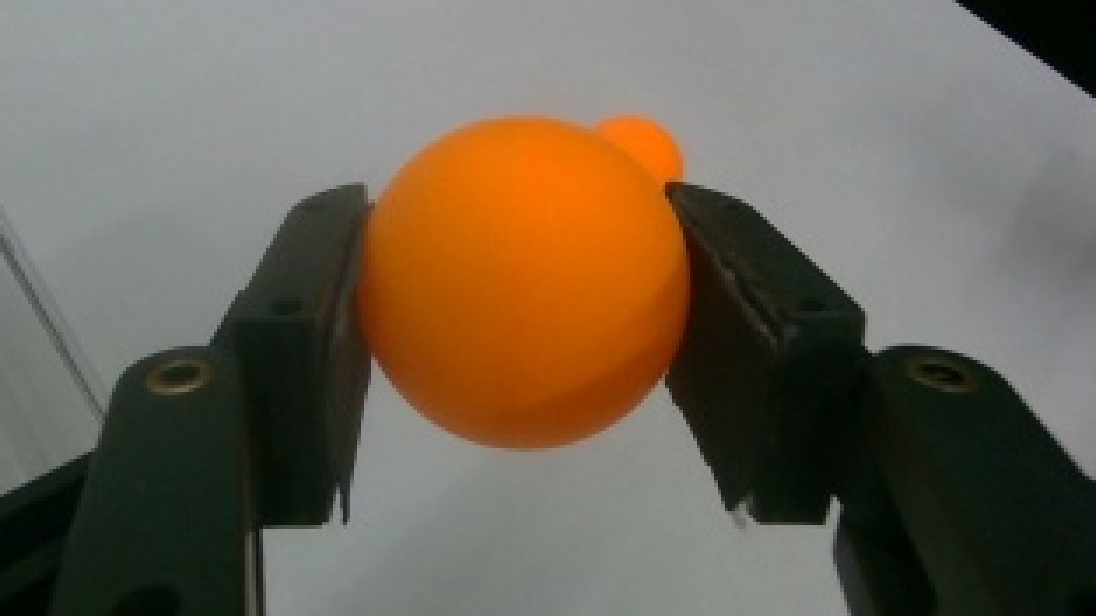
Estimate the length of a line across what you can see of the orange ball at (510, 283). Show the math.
Real size ≈ 3.5 cm
Edge pixels: (362, 283), (688, 283)
Apparent size = 688 - 362 = 326 px
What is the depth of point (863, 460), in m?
0.067
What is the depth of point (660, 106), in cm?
33.7
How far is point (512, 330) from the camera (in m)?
0.071
